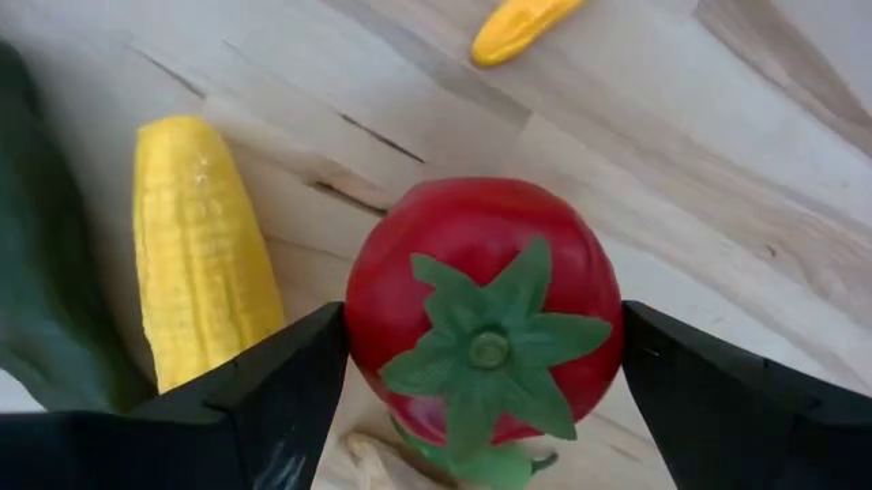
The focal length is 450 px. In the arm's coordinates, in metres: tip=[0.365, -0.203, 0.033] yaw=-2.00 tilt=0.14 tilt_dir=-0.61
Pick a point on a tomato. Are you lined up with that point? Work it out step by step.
Tomato: at (476, 312)
Where the gripper would land: (484, 323)
Gap right in the picture ≈ -0.004 m
Gap up in the picture ≈ 0.011 m
Picture right, in the arm's axes = (cos(yaw), sin(yaw)) = (cos(-2.00), sin(-2.00)) = (-0.416, -0.909)
Picture up, in the arm's axes = (-sin(yaw), cos(yaw)) = (0.909, -0.416)
Move = gap right · picture right + gap up · picture up = -0.004 · (-0.416, -0.909) + 0.011 · (0.909, -0.416) = (0.012, -0.001) m
New position = tip + move = (0.365, -0.203) + (0.012, -0.001) = (0.377, -0.204) m
Distance to move = √(0.012² + (-0.001)²) = 0.012 m
Lined up (within 0.02 m)? 0.012 < 0.02, so yes
